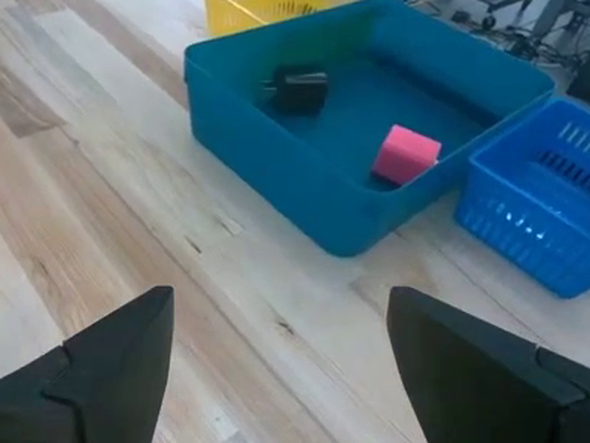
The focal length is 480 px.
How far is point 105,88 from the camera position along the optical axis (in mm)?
400

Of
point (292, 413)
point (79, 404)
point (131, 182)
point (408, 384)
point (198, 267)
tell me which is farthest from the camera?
point (131, 182)

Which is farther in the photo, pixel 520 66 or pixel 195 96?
pixel 520 66

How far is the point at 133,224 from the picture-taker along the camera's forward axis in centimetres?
30.3

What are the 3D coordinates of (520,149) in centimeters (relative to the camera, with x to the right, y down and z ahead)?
(17.5, -5.6, 40.2)

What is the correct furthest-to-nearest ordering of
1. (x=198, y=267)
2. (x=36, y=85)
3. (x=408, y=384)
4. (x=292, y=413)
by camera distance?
(x=36, y=85), (x=198, y=267), (x=292, y=413), (x=408, y=384)

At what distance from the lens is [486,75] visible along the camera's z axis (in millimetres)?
450

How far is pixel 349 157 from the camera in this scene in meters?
0.400

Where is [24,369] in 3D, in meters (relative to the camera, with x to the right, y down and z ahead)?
(-0.038, 0.021, 0.063)

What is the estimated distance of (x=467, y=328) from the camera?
87 mm

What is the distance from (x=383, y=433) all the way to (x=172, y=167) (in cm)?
22.2

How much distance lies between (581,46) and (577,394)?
3.263 meters

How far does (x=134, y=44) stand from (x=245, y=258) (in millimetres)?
281

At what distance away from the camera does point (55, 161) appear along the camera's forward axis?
328mm

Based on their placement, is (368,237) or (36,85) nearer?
(368,237)

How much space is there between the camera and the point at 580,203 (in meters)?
0.416

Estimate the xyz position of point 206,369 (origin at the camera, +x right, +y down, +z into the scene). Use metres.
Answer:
(-0.046, 0.076, 0.248)

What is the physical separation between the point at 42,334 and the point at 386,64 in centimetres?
41.3

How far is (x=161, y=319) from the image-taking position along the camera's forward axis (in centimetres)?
9.1

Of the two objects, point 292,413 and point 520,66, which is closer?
point 292,413

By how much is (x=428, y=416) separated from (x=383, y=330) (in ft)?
0.661

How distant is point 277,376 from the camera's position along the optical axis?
0.255 meters

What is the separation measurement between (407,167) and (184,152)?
167 mm
